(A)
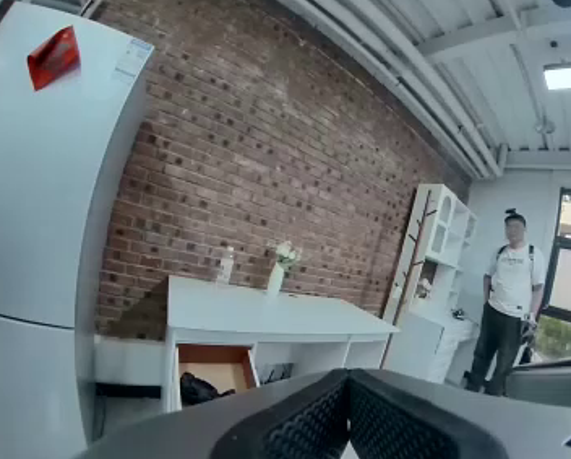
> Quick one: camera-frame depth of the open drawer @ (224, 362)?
3.1 ft
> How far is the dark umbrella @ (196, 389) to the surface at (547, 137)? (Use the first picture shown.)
11.4 ft
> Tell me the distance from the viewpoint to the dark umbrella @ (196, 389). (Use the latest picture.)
2.4 ft
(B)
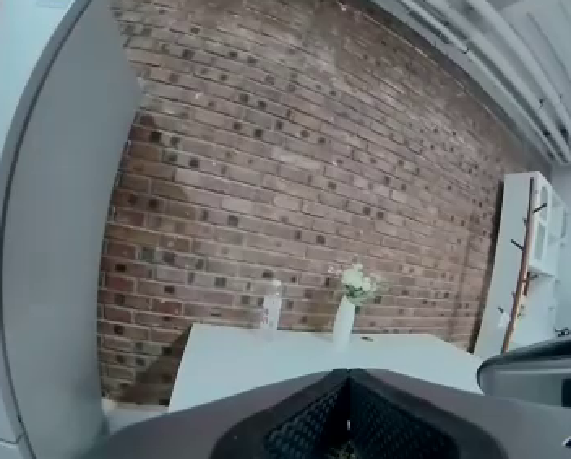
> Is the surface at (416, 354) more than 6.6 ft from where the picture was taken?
No
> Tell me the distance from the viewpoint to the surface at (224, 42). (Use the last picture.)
2.9 ft
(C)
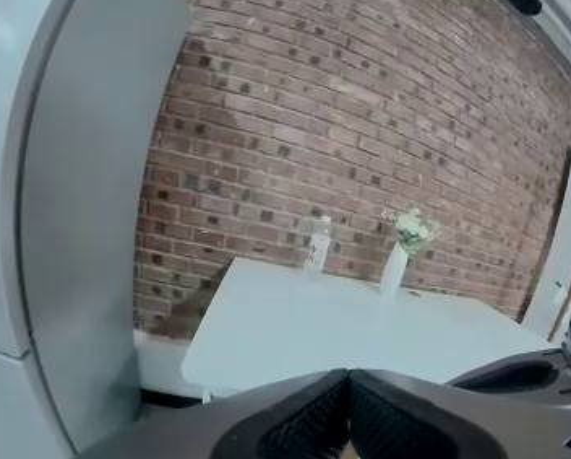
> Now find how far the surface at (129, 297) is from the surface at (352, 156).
3.0 ft
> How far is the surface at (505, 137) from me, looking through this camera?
2.9 ft
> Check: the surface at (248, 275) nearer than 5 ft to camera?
Yes
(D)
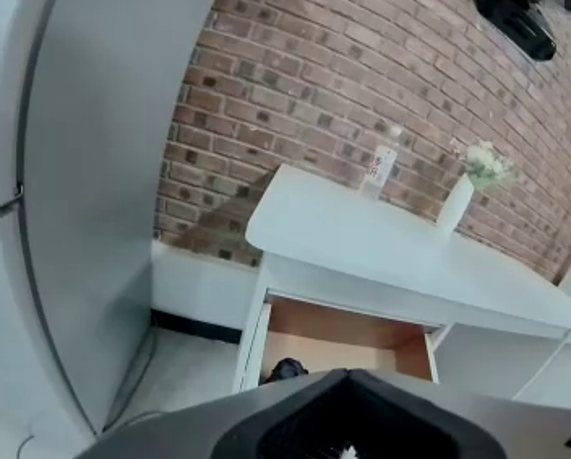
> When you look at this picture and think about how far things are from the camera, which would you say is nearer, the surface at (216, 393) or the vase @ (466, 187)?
The vase @ (466, 187)
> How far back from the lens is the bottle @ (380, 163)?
2.1 ft
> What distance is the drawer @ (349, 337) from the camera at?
1.3 ft
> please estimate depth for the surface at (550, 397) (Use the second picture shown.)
0.2 ft
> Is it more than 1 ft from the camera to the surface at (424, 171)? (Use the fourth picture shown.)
Yes
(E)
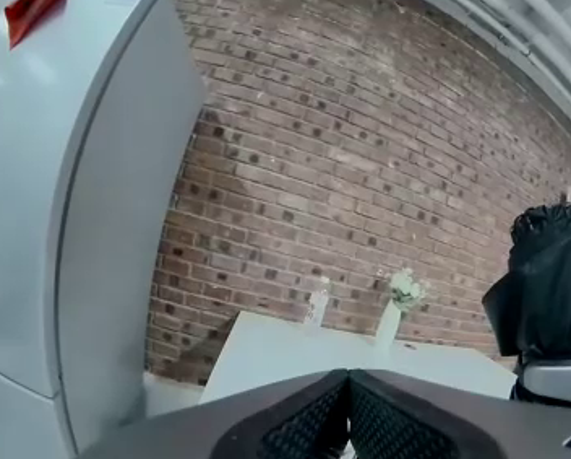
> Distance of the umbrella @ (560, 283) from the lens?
0.4 ft
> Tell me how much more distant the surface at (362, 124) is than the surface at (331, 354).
0.7 ft
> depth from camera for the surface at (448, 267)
3.2 ft
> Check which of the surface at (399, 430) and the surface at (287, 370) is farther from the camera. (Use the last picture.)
The surface at (287, 370)
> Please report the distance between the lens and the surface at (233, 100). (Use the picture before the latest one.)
2.3 ft
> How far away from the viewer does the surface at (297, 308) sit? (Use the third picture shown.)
2.0 ft
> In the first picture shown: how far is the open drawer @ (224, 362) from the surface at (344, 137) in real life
5.1 ft
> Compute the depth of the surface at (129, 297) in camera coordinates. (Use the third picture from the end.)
2.6 ft
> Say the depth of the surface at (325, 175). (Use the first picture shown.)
5.4 ft
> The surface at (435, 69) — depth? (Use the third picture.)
2.7 ft
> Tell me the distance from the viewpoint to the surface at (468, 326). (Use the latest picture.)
3.3 ft
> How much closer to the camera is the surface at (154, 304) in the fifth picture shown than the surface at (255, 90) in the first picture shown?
1.5 ft
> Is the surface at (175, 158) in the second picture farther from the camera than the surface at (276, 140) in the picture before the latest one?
Yes
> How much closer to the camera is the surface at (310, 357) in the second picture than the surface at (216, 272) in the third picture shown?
0.4 ft
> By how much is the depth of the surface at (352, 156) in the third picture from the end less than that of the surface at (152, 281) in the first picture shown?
1.2 ft
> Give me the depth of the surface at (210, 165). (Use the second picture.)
3.0 ft
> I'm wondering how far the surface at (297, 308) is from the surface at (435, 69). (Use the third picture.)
3.5 ft
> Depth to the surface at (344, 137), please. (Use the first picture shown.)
5.5 ft
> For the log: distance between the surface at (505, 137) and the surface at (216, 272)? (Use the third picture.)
4.8 ft
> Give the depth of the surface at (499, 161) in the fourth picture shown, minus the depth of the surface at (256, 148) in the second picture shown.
-1.3 ft
